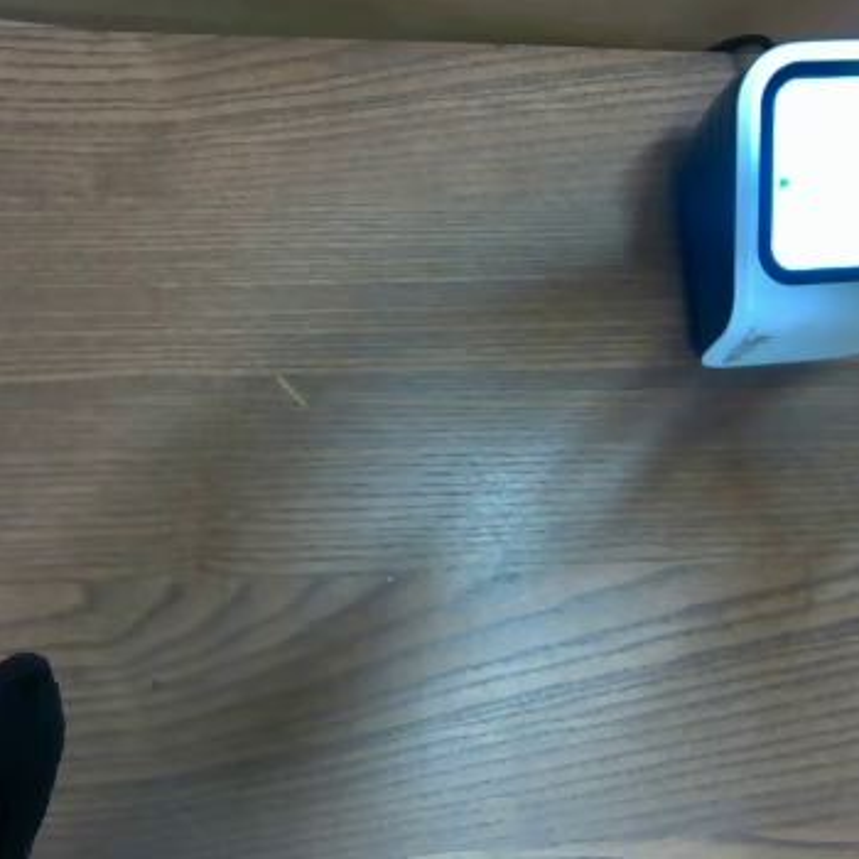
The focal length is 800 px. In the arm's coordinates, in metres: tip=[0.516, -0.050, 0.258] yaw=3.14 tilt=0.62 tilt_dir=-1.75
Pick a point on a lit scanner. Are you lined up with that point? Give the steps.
Lit scanner: pixel (838, 182)
Spot straight below the gripper: (391, 588)
Gap right in the picture ≈ 0.173 m
Gap up in the picture ≈ 0.163 m
Picture right, in the arm's axes = (cos(yaw), sin(yaw)) = (cos(3.14), sin(3.14)) = (-1.000, 0.002)
Picture up, in the arm's axes = (-sin(yaw), cos(yaw)) = (-0.002, -1.000)
Move = gap right × picture right + gap up × picture up = 0.173 × (-1.000, 0.002) + 0.163 × (-0.002, -1.000) = (-0.173, -0.163) m
Target = tip + move = (0.516, -0.050) + (-0.173, -0.163) = (0.343, -0.213) m
Distance to move = √((-0.173)² + (-0.163)²) = 0.238 m
Lined up (within 0.02 m)? 0.238 ≥ 0.02, so no
